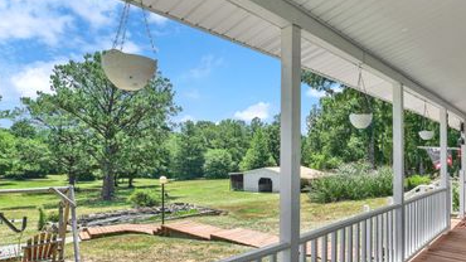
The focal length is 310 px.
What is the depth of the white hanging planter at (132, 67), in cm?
140.4
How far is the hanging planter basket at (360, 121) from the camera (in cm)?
356.4
